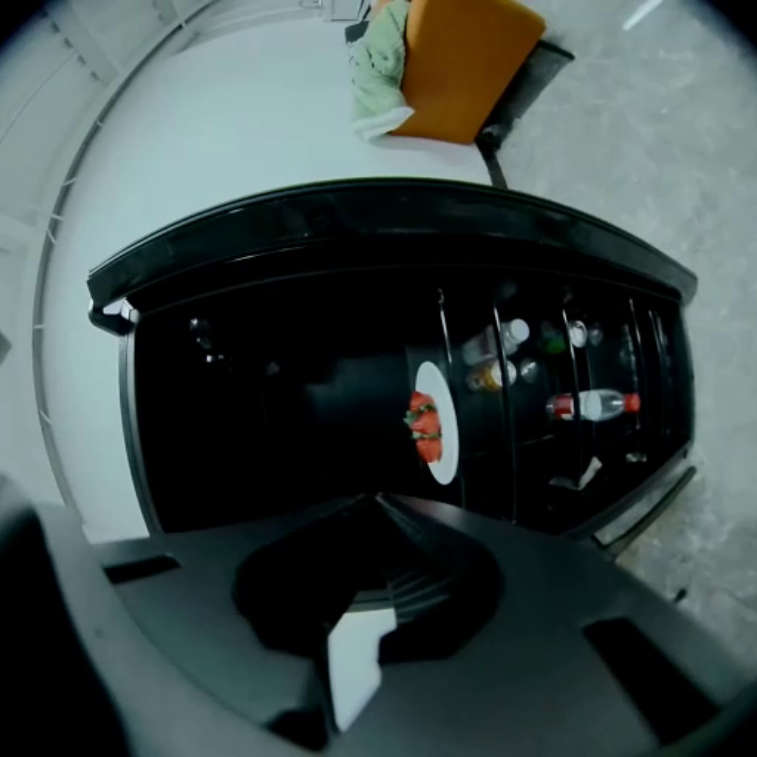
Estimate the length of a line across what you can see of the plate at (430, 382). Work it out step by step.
Physical size ~ 15.3 cm
Edges: (429, 363), (449, 483)
Size in the image = sqrt((449 - 429)**2 + (483 - 363)**2) = 122 px
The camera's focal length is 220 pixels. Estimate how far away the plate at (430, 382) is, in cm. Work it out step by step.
Depth = focal length * physical size / size in the image = 220 * 15.3 / 122 = 27.6 cm
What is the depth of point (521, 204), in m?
0.150
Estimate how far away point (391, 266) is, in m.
0.199
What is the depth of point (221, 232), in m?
0.140
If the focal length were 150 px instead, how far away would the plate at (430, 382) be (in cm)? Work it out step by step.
Depth = focal length * physical size / size in the image = 150 * 15.3 / 122 = 18.8 cm
